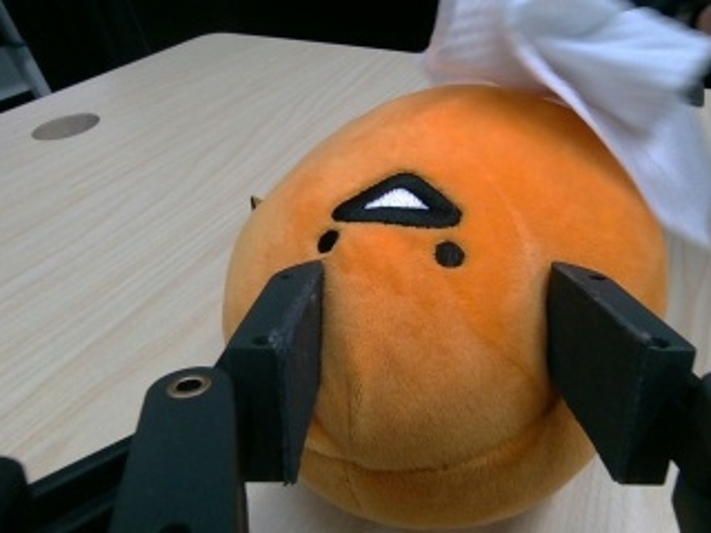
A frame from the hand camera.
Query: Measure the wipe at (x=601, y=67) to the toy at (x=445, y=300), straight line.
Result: I'd say 7.8cm.
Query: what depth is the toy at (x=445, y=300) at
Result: The depth is 8.8cm.
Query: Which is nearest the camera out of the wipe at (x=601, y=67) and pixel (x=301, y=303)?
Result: pixel (x=301, y=303)
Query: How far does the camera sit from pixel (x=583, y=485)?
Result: 14.5cm, roughly.
